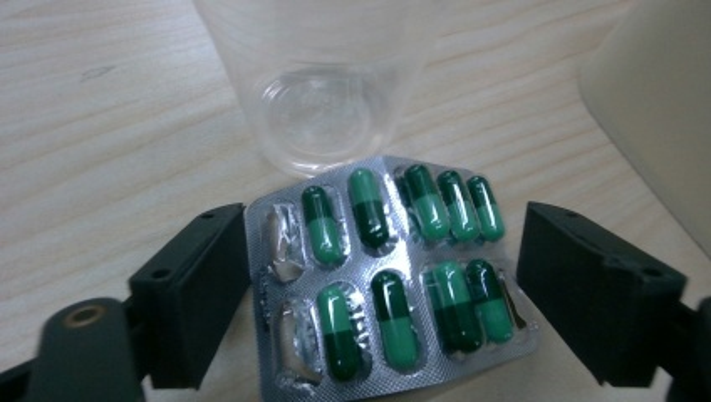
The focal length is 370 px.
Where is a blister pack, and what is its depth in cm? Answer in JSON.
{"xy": [393, 307], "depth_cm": 8.8}
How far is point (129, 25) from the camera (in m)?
0.137
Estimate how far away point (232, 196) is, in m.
0.113
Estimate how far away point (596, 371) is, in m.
0.068
